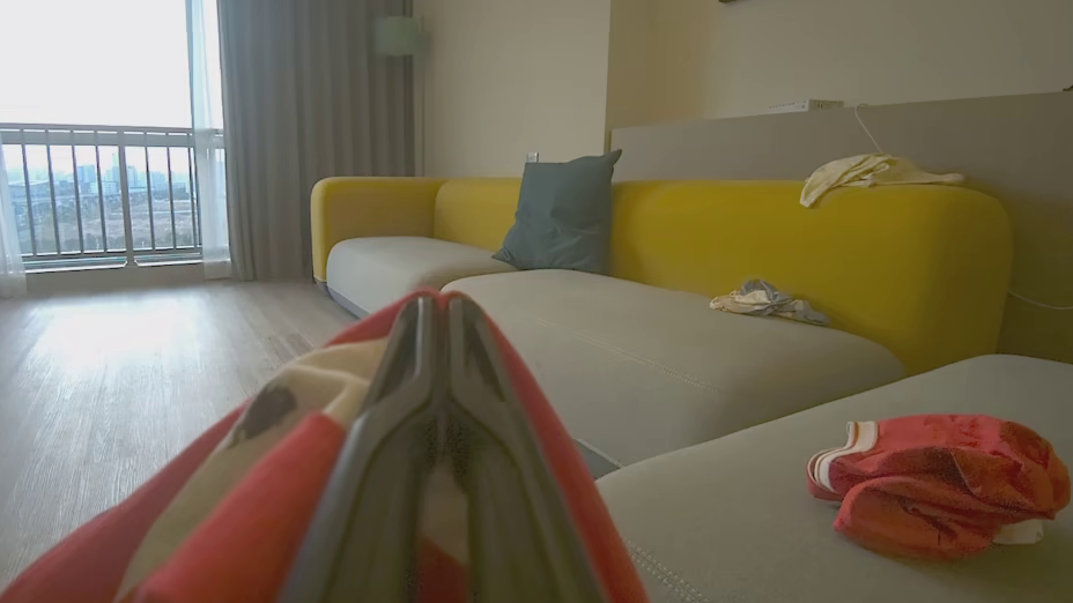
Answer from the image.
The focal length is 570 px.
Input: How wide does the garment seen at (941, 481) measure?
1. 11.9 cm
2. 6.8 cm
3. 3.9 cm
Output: 1.
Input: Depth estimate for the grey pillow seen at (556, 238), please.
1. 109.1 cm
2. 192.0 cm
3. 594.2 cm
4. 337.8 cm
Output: 2.
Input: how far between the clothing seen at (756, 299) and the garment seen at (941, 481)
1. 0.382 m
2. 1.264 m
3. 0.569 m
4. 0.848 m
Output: 4.
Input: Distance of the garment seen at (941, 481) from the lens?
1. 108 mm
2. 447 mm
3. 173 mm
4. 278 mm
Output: 2.
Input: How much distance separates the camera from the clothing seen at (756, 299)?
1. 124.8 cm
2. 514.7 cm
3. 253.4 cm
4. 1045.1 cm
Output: 1.
